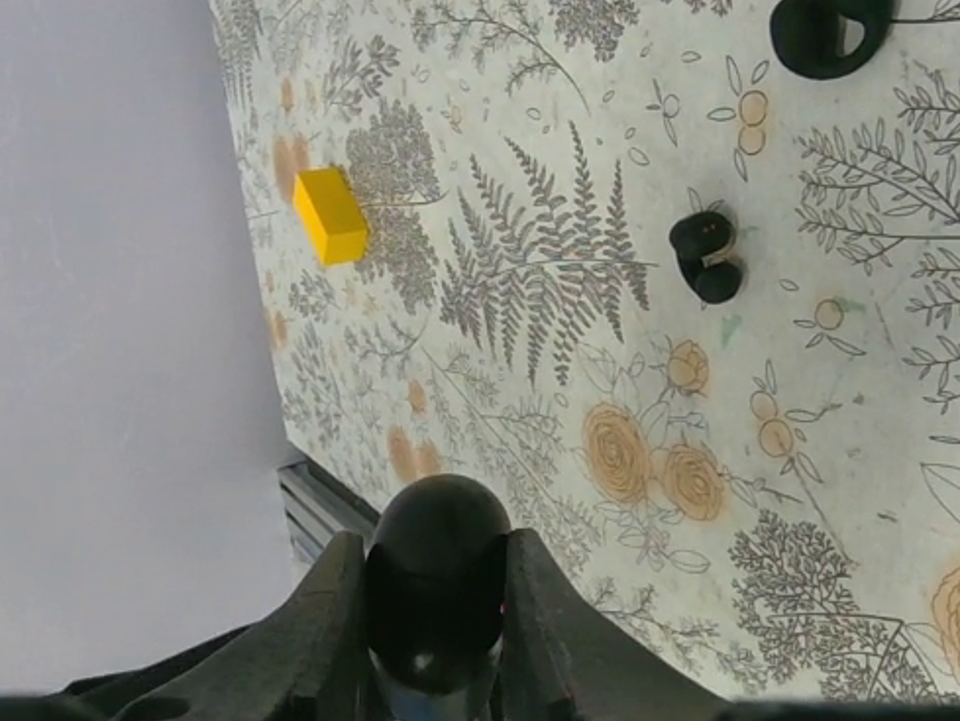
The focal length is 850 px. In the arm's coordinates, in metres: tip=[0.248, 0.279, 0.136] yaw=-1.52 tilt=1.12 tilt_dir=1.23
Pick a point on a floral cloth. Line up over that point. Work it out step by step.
Floral cloth: at (888, 478)
Where the gripper would land: (928, 388)
Error right in the picture ≈ -0.002 m
Error up in the picture ≈ -0.027 m
Picture right, in the arm's axes = (cos(yaw), sin(yaw)) = (cos(-1.52), sin(-1.52)) = (0.051, -0.999)
Picture up, in the arm's axes = (-sin(yaw), cos(yaw)) = (0.999, 0.051)
Move = error right · picture right + error up · picture up = -0.002 · (0.051, -0.999) + (-0.027) · (0.999, 0.051) = (-0.027, 0.001) m
Goal = tip + move = (0.248, 0.279) + (-0.027, 0.001) = (0.221, 0.280) m
Distance to move = √((-0.027)² + 0.001²) = 0.027 m
Lined up before the move (within 0.02 m)? 0.027 ≥ 0.02, so no
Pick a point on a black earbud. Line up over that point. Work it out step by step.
Black earbud: at (701, 236)
Where the gripper would land: (928, 388)
Error right in the picture ≈ -0.068 m
Error up in the picture ≈ 0.020 m
Picture right, in the arm's axes = (cos(yaw), sin(yaw)) = (cos(-1.52), sin(-1.52)) = (0.051, -0.999)
Picture up, in the arm's axes = (-sin(yaw), cos(yaw)) = (0.999, 0.051)
Move = error right · picture right + error up · picture up = -0.068 · (0.051, -0.999) + 0.020 · (0.999, 0.051) = (0.017, 0.069) m
Goal = tip + move = (0.248, 0.279) + (0.017, 0.069) = (0.265, 0.348) m
Distance to move = √(0.017² + 0.069²) = 0.071 m
Lined up before the move (within 0.02 m)? 0.071 ≥ 0.02, so no
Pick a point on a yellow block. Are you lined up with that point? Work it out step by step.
Yellow block: at (326, 207)
Where the gripper would land: (928, 388)
Error right in the picture ≈ -0.345 m
Error up in the picture ≈ -0.034 m, ignoring height (the point only appears above the landing spot because of the viewpoint)
Picture right, in the arm's axes = (cos(yaw), sin(yaw)) = (cos(-1.52), sin(-1.52)) = (0.051, -0.999)
Picture up, in the arm's axes = (-sin(yaw), cos(yaw)) = (0.999, 0.051)
Move = error right · picture right + error up · picture up = -0.345 · (0.051, -0.999) + (-0.034) · (0.999, 0.051) = (-0.052, 0.343) m
Goal = tip + move = (0.248, 0.279) + (-0.052, 0.343) = (0.196, 0.622) m
Distance to move = √((-0.052)² + 0.343²) = 0.347 m
Lined up (within 0.02 m)? 0.347 ≥ 0.02, so no
